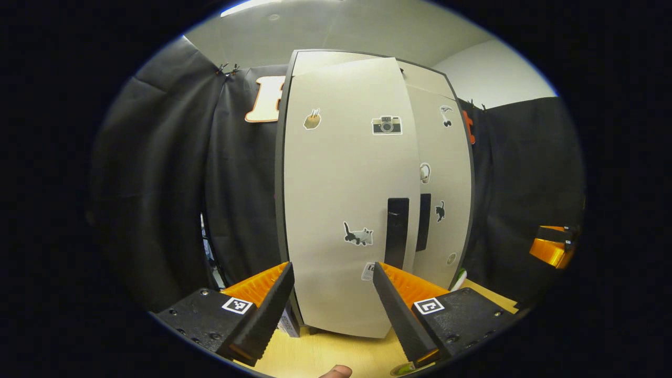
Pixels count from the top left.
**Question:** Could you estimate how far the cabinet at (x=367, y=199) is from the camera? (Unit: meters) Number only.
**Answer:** 0.276

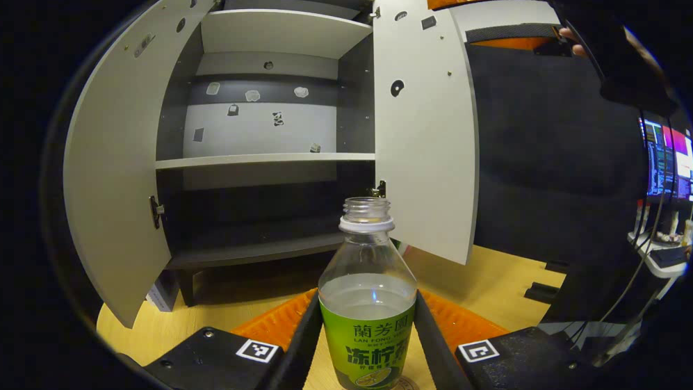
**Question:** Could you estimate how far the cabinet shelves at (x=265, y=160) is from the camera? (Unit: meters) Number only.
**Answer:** 0.370

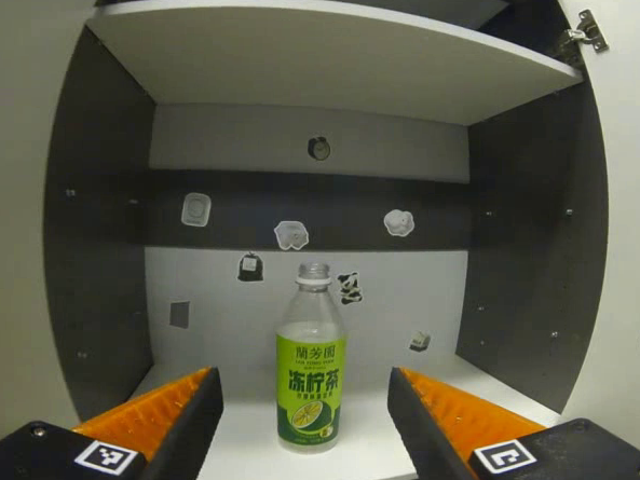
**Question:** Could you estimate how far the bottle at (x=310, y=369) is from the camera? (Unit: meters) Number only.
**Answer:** 0.262

